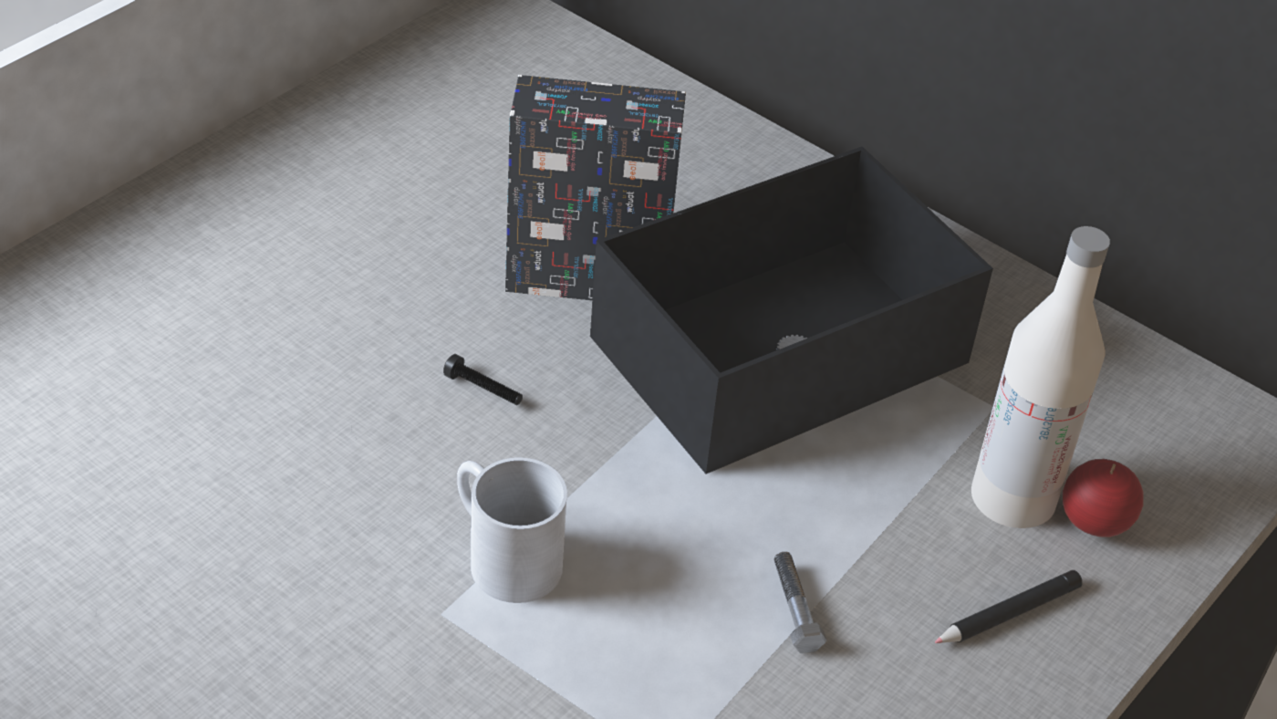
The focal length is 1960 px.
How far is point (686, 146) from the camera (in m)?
2.071
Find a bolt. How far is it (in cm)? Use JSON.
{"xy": [479, 380], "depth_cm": 178.0}
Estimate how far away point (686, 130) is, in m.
2.092
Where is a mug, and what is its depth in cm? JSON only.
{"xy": [509, 548], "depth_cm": 157.1}
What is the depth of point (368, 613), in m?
1.601
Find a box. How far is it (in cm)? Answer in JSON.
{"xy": [584, 175], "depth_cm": 178.2}
